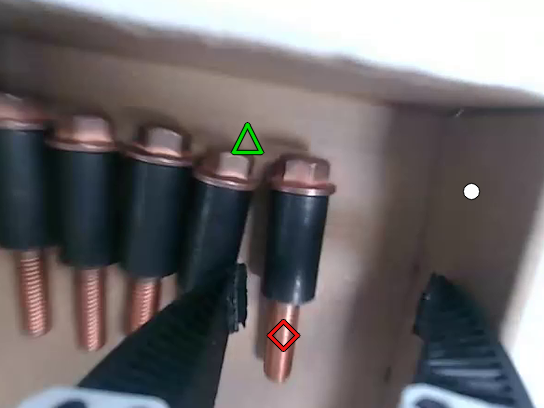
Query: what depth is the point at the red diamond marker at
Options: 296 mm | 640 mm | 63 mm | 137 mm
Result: 137 mm
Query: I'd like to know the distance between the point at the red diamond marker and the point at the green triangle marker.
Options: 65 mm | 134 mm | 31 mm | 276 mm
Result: 65 mm
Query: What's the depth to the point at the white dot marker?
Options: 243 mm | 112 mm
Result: 112 mm
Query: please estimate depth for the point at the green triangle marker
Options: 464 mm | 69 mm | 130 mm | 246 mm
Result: 130 mm
